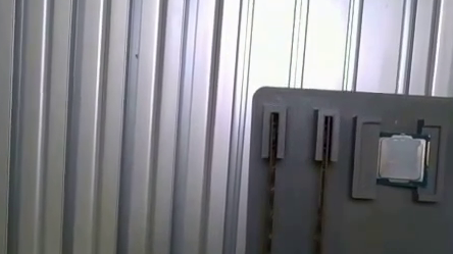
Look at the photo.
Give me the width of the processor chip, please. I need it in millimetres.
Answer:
32
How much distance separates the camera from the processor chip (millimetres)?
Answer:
281
